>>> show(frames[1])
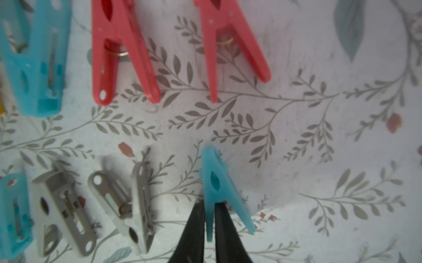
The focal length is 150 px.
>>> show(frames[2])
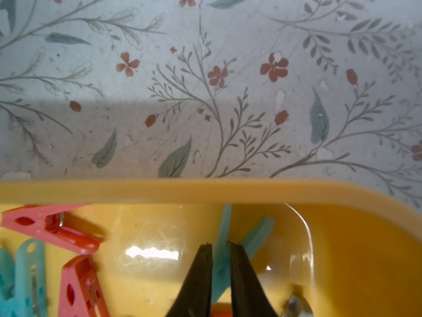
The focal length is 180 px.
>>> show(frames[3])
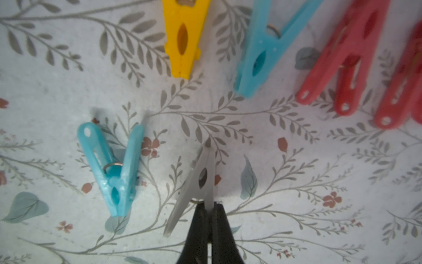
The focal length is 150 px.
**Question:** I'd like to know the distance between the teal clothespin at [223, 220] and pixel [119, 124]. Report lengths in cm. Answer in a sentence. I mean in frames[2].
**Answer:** distance from the teal clothespin at [223, 220] to pixel [119, 124] is roughly 8.7 cm

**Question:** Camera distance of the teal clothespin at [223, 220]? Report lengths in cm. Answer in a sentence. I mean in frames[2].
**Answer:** The z-distance from the camera to the teal clothespin at [223, 220] is 11.1 cm.

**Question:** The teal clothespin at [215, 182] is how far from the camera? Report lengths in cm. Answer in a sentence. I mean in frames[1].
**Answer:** From where the picture was taken, the teal clothespin at [215, 182] is about 8.3 cm away.

